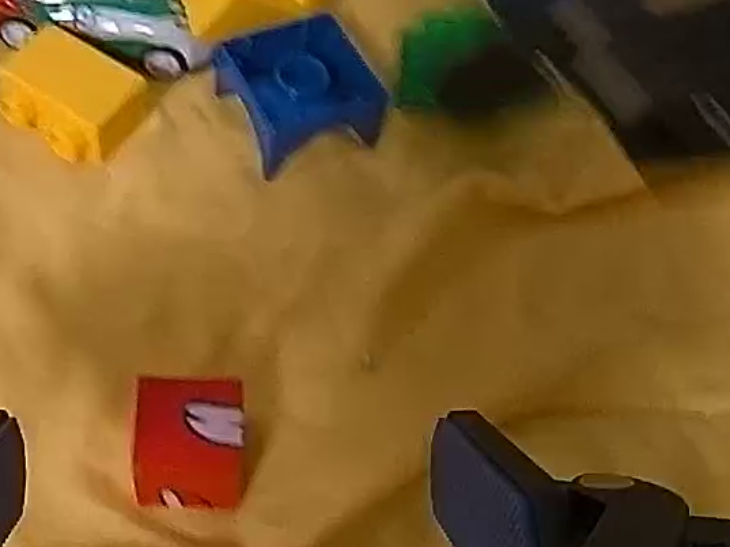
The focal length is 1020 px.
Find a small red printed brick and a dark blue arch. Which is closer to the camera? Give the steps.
Small red printed brick: at (186, 445), depth ≈ 17.9 cm
Dark blue arch: at (303, 85), depth ≈ 24.0 cm
Compare the depths: 17.9 < 24.0
Closer: small red printed brick
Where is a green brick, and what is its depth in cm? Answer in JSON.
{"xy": [437, 51], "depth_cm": 20.8}
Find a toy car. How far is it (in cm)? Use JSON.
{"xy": [79, 3], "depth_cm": 24.5}
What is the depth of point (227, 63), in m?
0.235
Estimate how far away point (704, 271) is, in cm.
23.0
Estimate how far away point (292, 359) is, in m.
0.208
